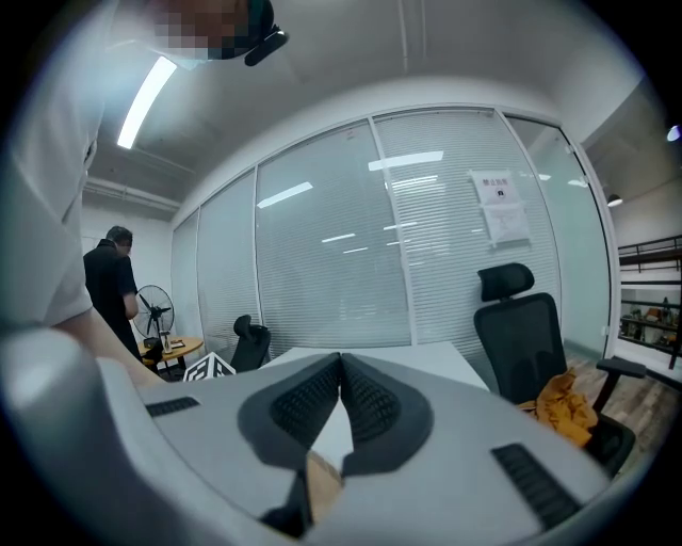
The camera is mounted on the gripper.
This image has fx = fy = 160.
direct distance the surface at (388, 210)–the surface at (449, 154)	59.7 cm.
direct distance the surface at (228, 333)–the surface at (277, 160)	163.9 cm.
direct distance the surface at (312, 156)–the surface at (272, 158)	45.0 cm.
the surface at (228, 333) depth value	127.1 cm.
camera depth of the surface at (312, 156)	107.8 cm.
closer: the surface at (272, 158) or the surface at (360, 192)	The surface at (360, 192).
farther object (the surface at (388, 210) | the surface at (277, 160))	The surface at (277, 160).
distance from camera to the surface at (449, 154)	79.5 cm.
